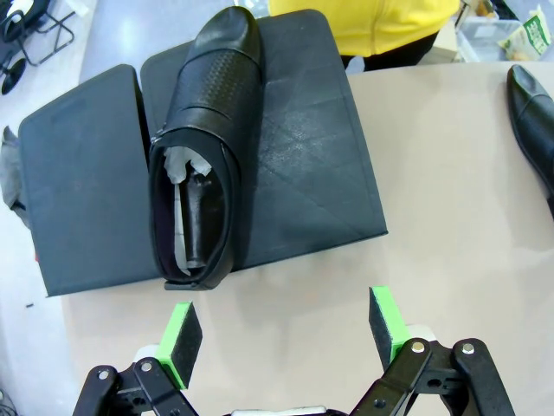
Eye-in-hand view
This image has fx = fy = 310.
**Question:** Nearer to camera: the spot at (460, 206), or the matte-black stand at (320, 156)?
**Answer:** Comparing the spot at (460, 206) and the matte-black stand at (320, 156), the smaller distance from the camera belongs to the matte-black stand at (320, 156).

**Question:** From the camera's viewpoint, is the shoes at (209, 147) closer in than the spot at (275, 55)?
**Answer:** Yes

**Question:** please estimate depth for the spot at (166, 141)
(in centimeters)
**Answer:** The z-distance from the camera to the spot at (166, 141) is 21.0 centimeters.

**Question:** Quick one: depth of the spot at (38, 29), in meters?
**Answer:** The distance between the lens and the spot at (38, 29) is 1.848 meters.

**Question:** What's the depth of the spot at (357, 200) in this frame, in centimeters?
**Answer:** In camera coordinates, the spot at (357, 200) has a depth of 30.2 centimeters.

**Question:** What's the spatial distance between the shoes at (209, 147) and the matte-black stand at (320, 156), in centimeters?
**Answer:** The estimated distance from the matte-black stand at (320, 156) to the shoes at (209, 147) is 12.7 centimeters.

